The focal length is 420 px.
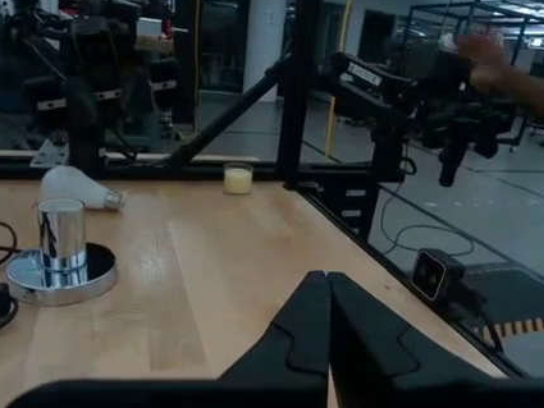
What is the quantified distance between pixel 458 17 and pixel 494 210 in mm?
2482

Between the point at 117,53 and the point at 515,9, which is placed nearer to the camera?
the point at 117,53

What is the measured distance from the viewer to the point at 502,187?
4027mm

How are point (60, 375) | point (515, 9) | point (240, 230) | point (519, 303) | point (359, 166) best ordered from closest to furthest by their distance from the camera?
point (60, 375), point (240, 230), point (359, 166), point (519, 303), point (515, 9)

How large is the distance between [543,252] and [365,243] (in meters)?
2.707

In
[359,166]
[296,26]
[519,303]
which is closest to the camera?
[296,26]

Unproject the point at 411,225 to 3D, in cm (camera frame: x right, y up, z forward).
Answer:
(97.2, -15.2, 284.6)

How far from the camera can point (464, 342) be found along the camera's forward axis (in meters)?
0.386

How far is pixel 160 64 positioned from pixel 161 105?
0.052 metres

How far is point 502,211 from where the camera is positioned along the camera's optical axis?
334.2 cm

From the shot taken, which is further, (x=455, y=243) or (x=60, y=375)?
(x=455, y=243)

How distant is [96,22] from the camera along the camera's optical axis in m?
0.520

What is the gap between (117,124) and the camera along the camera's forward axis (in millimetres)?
562

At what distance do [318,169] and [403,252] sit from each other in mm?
1750

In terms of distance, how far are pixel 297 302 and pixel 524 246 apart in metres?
3.167

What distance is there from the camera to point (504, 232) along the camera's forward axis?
2952 mm

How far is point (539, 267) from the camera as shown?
8.009 feet

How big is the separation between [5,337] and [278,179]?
55.6cm

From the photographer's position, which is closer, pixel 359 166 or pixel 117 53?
pixel 117 53

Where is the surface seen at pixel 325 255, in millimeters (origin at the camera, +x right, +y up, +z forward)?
(70, -66, 531)

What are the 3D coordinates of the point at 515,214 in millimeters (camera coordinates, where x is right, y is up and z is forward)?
(2015, -84, 3340)

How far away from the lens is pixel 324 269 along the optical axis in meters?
0.497

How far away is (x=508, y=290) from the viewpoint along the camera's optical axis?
2145 mm
